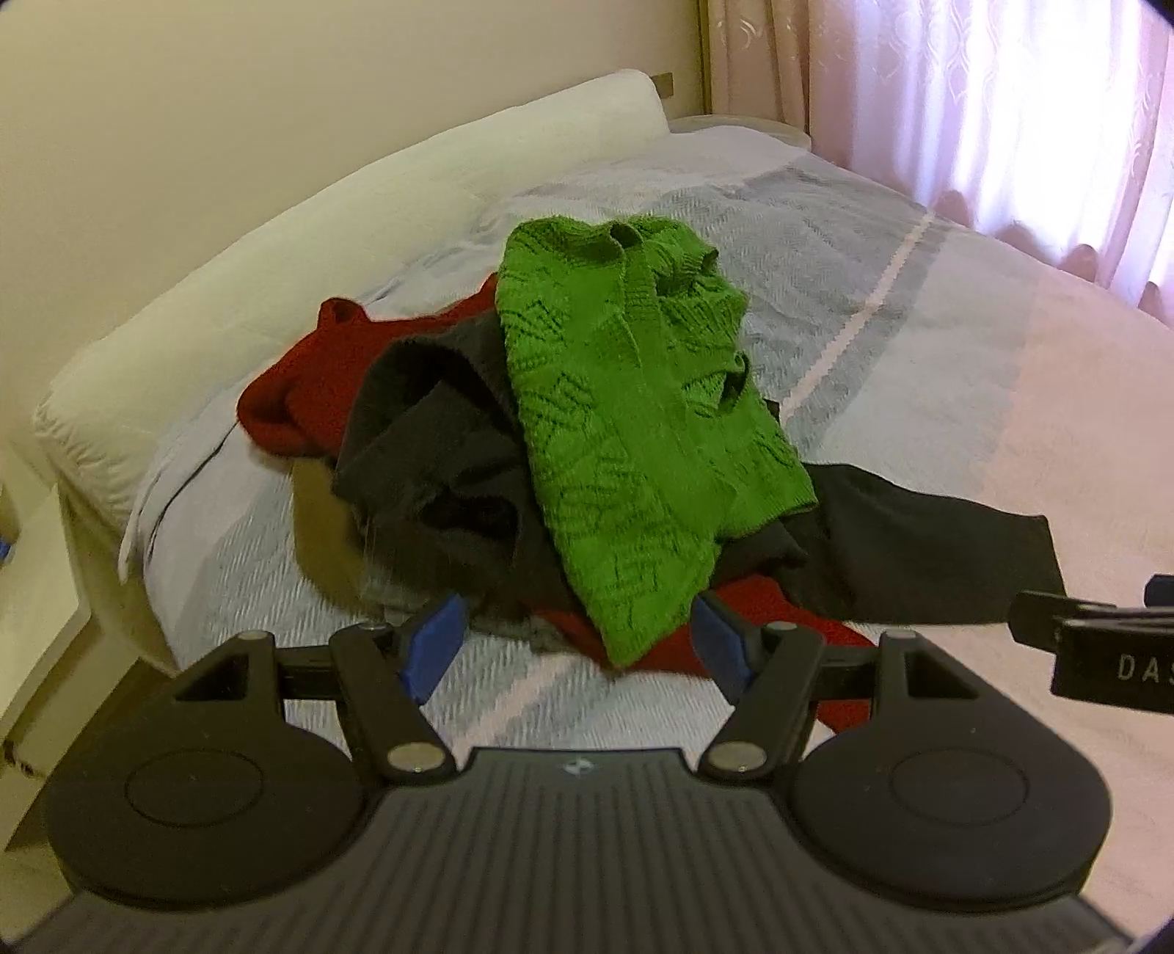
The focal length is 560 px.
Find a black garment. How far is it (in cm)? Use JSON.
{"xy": [434, 472], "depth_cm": 36.7}
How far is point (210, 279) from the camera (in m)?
0.652
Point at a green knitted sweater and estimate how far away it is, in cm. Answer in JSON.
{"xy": [658, 452], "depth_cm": 43.0}
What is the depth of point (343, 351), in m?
0.440
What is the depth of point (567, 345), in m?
0.409
